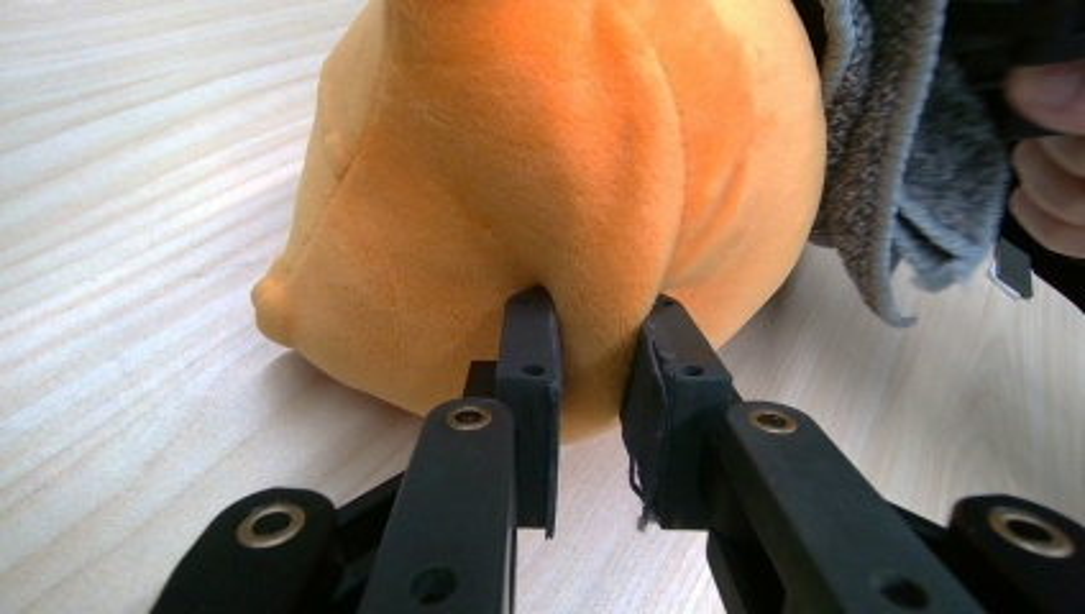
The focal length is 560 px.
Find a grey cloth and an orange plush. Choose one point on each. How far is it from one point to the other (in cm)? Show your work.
Grey cloth: pixel (917, 172), depth: about 15.9 cm
Orange plush: pixel (566, 147), depth: about 8.3 cm
Difference in the image plane: about 10.6 cm
Depth difference = 15.9 - 8.3 = 7.6 cm
Distance = sqrt(difference in the image plane^2 + depth difference^2) = sqrt(10.6^2 + 7.6^2) = 13.0 cm
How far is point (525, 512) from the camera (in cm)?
8.1
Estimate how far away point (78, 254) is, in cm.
14.6
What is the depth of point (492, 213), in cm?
9.1
